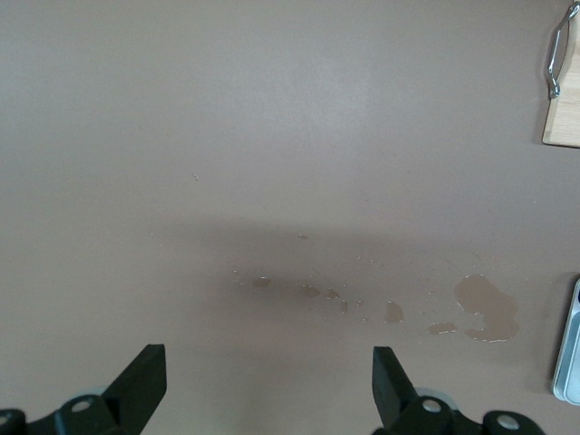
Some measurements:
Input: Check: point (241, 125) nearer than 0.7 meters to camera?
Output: yes
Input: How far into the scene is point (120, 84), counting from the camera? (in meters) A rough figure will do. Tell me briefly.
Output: Looking through the camera, point (120, 84) is about 0.49 meters away.
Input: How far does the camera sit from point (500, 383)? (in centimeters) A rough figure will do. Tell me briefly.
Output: The distance from the camera to point (500, 383) is 56 centimeters.
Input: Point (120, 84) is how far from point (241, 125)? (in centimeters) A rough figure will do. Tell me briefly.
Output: The actual distance between point (241, 125) and point (120, 84) is close to 18 centimeters.
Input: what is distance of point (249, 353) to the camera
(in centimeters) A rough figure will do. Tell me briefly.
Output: The distance between the lens and point (249, 353) is 56 centimeters.
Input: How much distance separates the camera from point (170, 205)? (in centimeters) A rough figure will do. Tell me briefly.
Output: The camera is separated from point (170, 205) by 52 centimeters.
